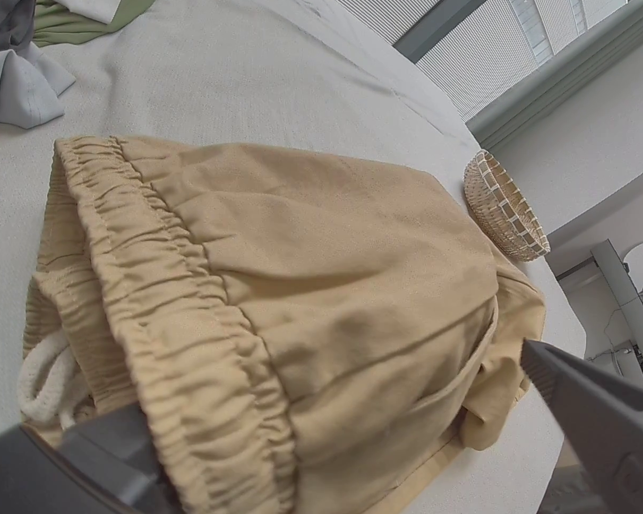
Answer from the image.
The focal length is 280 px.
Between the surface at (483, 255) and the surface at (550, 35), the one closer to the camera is the surface at (483, 255).
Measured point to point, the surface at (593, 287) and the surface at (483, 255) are 102.0 in apart.
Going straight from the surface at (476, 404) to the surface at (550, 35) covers 75.7 in.
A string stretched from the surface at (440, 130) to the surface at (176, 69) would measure 26.2 in.
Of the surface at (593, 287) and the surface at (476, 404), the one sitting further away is the surface at (593, 287).
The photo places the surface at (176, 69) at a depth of 7.7 in.
